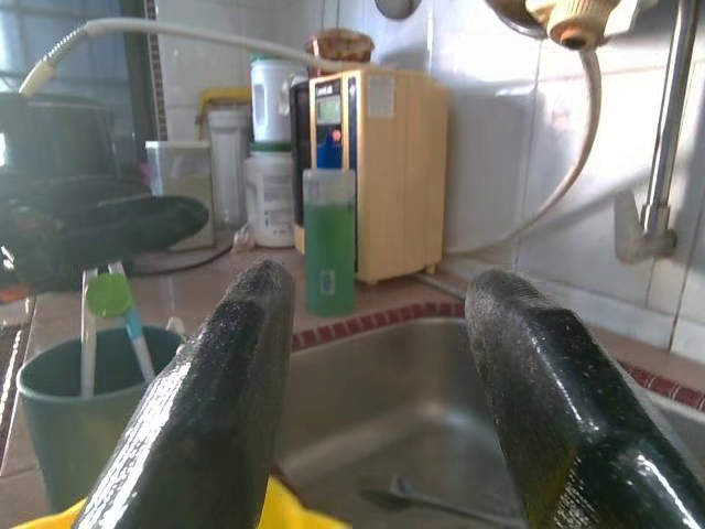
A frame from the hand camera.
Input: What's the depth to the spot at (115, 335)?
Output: Approximately 265 millimetres
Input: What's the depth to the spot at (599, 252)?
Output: Approximately 494 millimetres
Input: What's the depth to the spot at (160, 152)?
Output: Approximately 774 millimetres
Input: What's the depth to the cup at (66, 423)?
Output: Approximately 199 millimetres
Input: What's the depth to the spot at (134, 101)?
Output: Approximately 1031 millimetres
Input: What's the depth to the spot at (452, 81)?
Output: Approximately 641 millimetres
